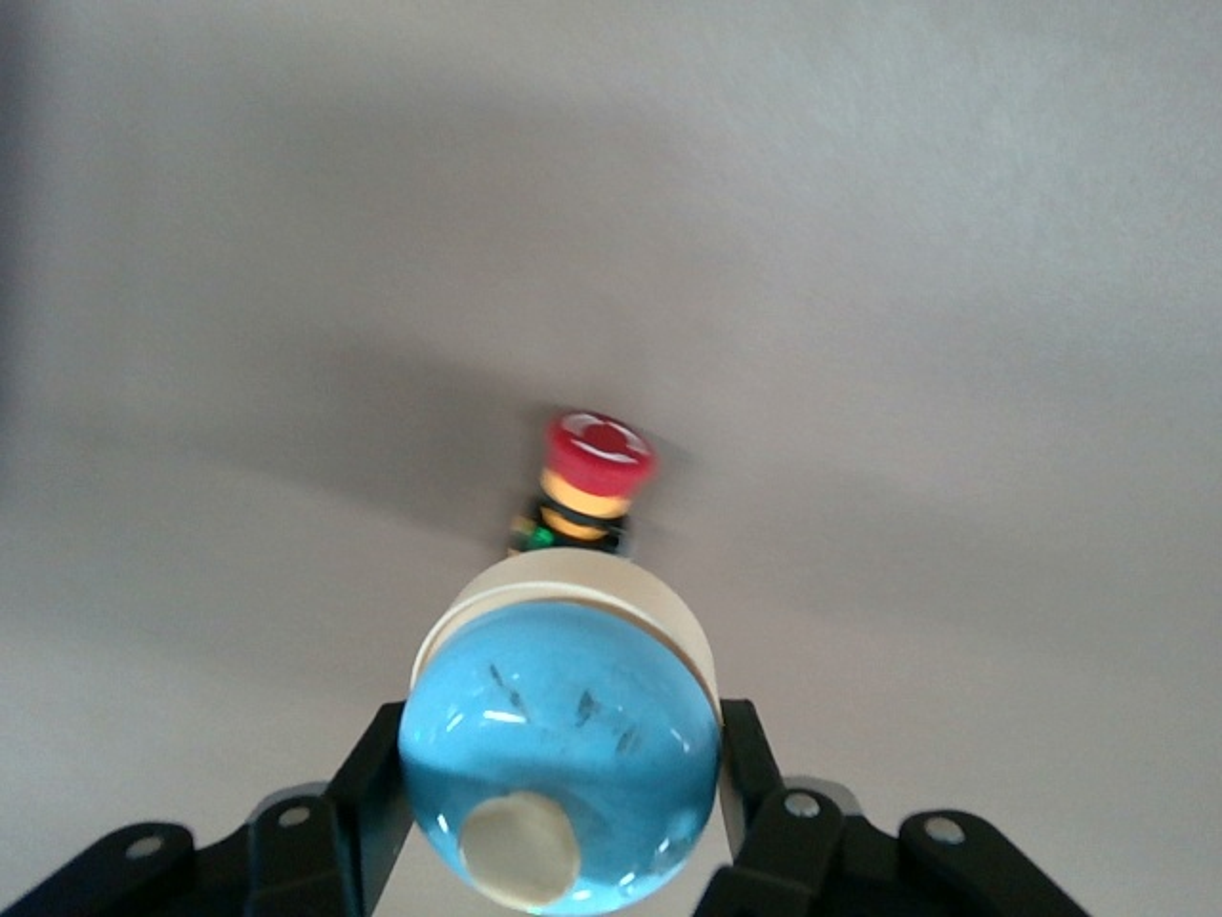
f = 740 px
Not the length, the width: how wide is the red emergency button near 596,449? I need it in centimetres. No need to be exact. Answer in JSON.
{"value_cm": 4}
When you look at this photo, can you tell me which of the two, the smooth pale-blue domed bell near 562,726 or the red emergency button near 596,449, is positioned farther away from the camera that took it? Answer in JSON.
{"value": "red emergency button"}
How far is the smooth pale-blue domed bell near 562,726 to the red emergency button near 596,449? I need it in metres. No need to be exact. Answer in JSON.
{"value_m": 0.15}
